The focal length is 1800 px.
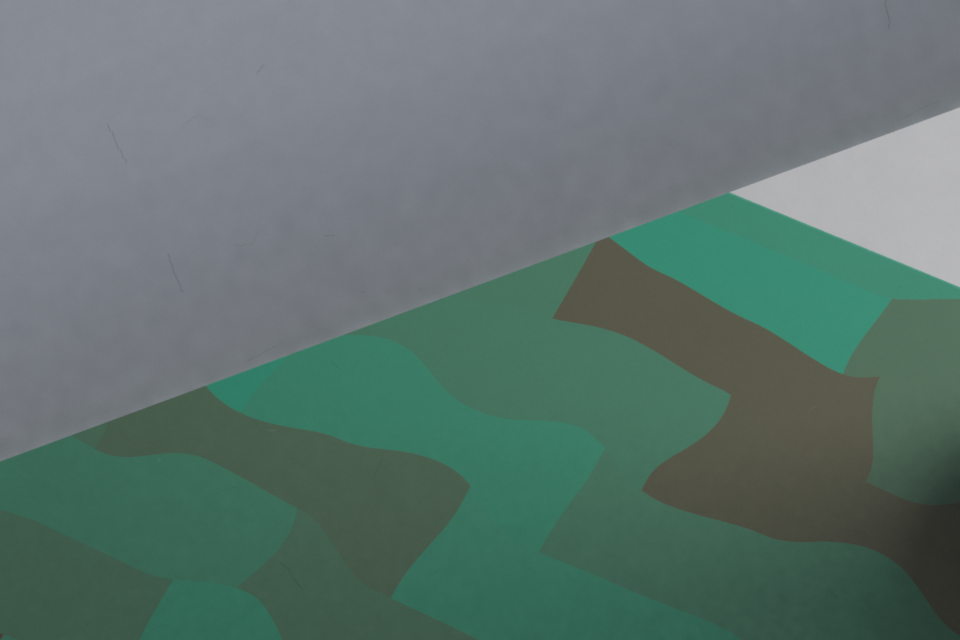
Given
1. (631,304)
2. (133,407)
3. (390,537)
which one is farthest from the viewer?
(631,304)

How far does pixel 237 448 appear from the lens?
61.8 cm

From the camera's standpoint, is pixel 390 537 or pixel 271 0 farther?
pixel 390 537

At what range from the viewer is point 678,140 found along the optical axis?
0.717 ft

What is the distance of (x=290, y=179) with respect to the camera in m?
0.213

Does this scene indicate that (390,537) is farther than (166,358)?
Yes

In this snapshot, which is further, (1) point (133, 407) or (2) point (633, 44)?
(1) point (133, 407)

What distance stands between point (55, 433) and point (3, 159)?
0.144 ft

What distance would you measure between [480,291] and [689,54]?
435mm

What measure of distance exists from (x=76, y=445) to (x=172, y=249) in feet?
1.378

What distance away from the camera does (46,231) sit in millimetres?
213

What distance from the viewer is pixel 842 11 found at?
21.0cm

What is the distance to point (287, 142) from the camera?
8.30 inches

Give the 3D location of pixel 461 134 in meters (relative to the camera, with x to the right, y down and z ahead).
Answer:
(-0.002, -0.022, 0.212)

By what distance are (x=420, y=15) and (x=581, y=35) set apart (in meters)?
0.019

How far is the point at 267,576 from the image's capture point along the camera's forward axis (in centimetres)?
59.6

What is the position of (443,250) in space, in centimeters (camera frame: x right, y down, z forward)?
(-0.5, -0.9, 22.4)

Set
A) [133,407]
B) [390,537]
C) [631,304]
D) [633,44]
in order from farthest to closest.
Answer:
[631,304]
[390,537]
[133,407]
[633,44]

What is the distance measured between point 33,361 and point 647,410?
0.417 m

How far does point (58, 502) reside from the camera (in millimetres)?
609

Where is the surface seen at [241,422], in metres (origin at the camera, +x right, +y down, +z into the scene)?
(-0.083, 0.036, 0.622)

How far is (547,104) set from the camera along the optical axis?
21.2cm

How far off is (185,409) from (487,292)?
11.5cm
